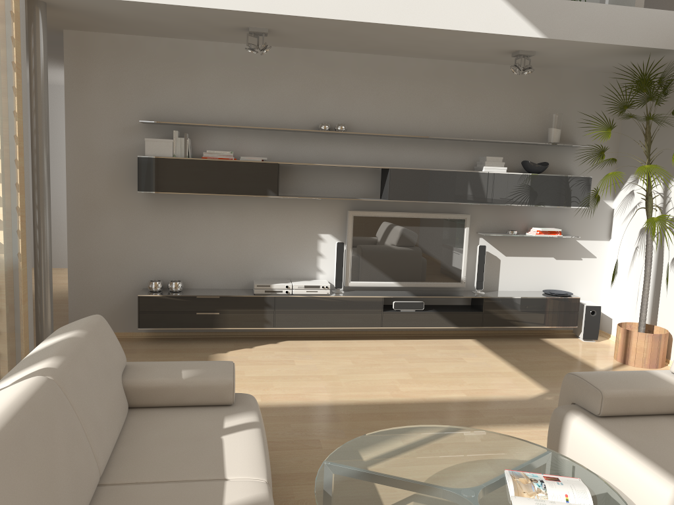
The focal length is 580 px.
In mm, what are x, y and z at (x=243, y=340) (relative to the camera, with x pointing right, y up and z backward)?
(-873, -824, -5451)

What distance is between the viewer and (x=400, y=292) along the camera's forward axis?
572 centimetres

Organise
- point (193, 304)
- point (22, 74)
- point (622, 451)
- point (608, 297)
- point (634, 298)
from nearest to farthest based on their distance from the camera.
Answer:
point (622, 451) → point (22, 74) → point (193, 304) → point (634, 298) → point (608, 297)

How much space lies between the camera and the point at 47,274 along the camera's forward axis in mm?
4375

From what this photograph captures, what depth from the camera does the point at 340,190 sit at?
219 inches

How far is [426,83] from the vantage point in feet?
18.3

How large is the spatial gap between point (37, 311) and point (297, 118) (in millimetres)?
2729

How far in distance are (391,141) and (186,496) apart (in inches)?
164

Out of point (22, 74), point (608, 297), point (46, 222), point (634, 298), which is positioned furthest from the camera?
point (608, 297)

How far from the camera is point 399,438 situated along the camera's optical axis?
2.71 meters

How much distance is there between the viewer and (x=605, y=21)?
465 cm

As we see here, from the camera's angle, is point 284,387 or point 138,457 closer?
point 138,457

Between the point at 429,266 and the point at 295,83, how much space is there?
7.11 ft

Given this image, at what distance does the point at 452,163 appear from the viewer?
573 cm

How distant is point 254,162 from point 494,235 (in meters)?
2.41

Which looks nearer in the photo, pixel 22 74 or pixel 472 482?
pixel 472 482

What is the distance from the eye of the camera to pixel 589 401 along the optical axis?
297 cm

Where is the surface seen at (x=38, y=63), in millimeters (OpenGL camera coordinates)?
(-2125, 1346, -4157)

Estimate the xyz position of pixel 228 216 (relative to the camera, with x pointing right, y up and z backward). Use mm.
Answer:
(-1004, 337, -5429)

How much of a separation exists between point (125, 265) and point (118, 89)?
5.14 ft

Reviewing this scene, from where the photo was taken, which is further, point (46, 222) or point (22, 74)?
point (46, 222)

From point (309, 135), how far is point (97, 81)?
1901 mm

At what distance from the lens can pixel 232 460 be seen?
2.33 meters
